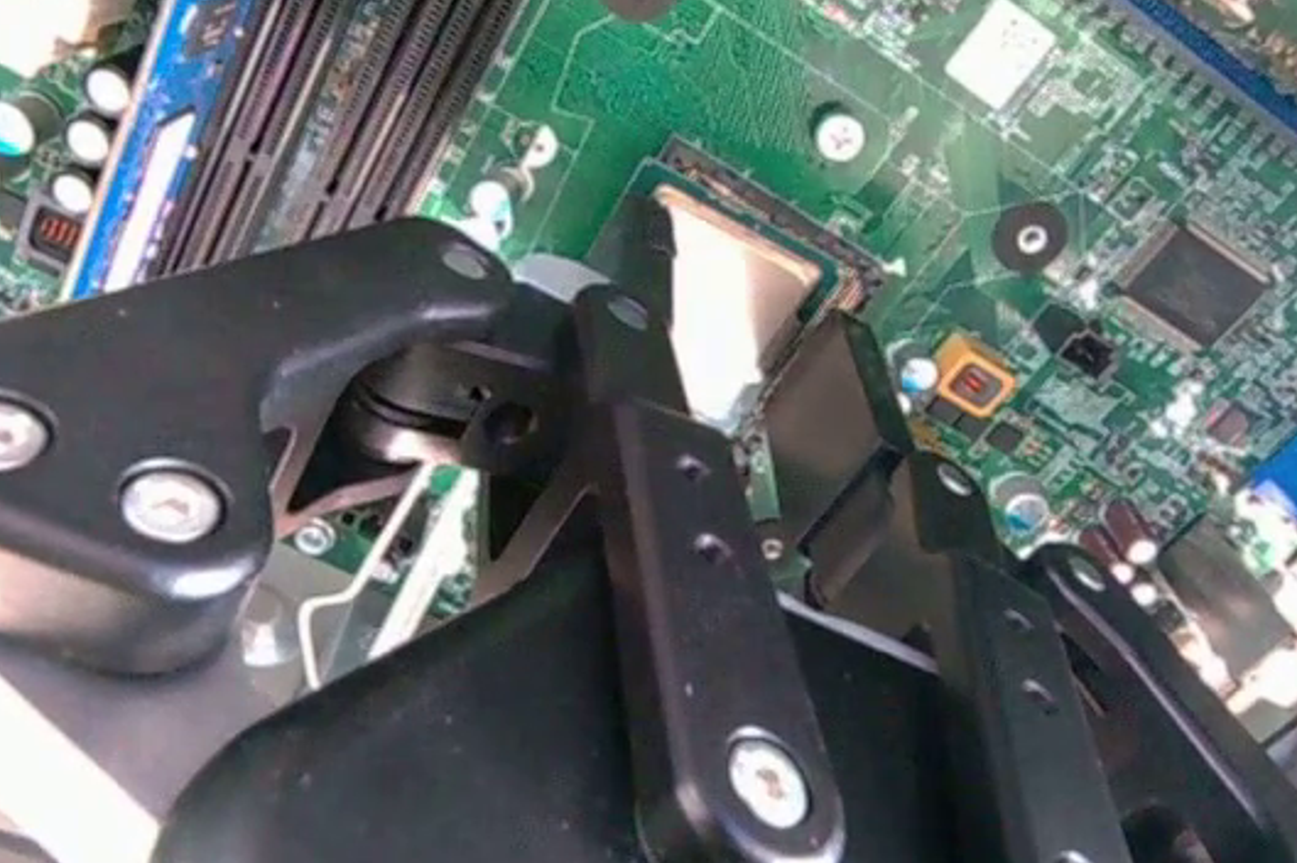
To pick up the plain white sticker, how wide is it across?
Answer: 1.2 centimetres.
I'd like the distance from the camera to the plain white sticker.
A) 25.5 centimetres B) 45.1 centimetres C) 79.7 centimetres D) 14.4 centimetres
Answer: D) 14.4 centimetres
